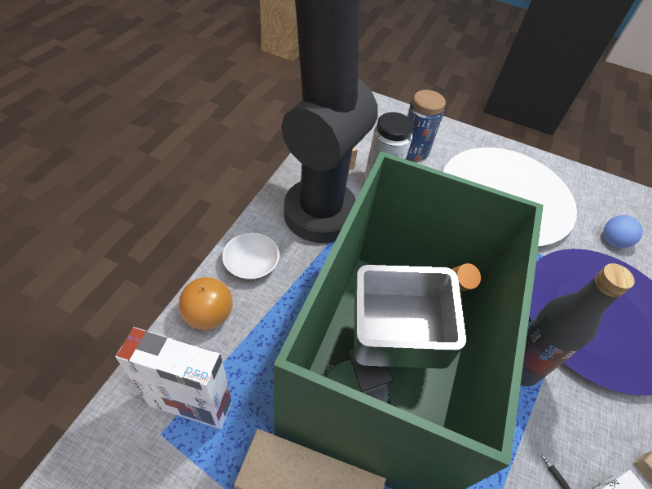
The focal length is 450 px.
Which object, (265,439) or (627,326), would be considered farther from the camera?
(627,326)

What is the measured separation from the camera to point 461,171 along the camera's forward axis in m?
0.86

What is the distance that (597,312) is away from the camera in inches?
19.00

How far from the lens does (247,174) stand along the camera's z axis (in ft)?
5.57

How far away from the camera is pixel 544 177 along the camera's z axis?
0.87 meters

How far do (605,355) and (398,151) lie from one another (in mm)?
428

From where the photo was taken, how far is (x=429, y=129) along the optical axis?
32.09 inches

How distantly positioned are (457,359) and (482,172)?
404 mm

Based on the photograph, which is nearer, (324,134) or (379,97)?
(324,134)

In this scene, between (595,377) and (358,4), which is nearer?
(358,4)

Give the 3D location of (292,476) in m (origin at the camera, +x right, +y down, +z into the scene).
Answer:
(-0.037, 0.252, 0.490)

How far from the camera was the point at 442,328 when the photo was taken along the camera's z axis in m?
0.50

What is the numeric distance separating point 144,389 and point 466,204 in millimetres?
434

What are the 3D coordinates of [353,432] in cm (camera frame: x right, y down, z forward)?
(2.6, 17.9, 42.9)

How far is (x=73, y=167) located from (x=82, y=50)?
790mm

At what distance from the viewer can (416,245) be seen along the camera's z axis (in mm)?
645

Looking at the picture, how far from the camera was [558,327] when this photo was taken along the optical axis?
0.51m
